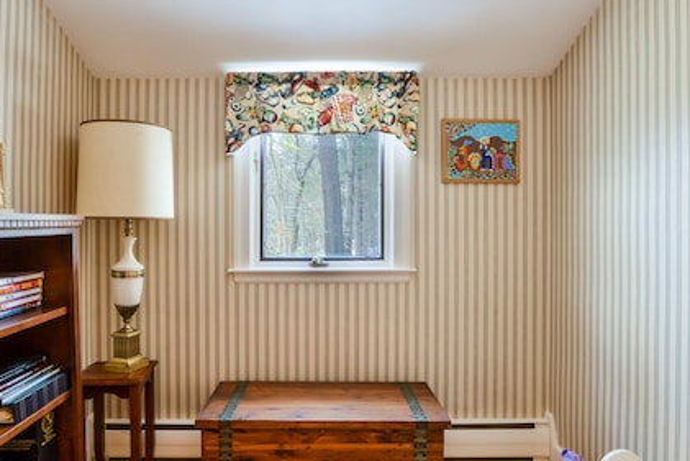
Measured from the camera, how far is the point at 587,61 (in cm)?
235

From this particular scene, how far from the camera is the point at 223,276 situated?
264 cm

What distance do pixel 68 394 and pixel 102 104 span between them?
1.60 metres

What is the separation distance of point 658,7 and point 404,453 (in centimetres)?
204

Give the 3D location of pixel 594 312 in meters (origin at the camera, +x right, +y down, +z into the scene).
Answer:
(1.14, 0.38, 2.32)

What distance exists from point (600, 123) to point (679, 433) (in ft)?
4.20

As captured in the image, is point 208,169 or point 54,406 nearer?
point 54,406

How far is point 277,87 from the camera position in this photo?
2.57 m

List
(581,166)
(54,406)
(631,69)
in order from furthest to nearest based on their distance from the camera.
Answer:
(581,166) > (631,69) > (54,406)

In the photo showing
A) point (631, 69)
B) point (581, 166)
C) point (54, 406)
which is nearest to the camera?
point (54, 406)

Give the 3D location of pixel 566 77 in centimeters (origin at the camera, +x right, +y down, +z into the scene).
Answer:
(113, -79, 255)

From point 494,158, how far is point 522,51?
0.56m

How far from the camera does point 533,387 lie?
2.77m

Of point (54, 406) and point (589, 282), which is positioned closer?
point (54, 406)

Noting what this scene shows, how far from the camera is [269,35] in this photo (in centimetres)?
235

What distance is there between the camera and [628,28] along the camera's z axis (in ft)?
6.73

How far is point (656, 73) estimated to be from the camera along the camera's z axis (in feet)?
6.22

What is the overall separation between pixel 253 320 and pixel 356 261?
0.66 meters

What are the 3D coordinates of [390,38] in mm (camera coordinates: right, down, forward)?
(221, -949, 2393)

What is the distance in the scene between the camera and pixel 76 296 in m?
1.70

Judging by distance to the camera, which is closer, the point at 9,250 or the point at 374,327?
the point at 9,250

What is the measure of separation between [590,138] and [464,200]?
674 millimetres

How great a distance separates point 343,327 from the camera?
268cm
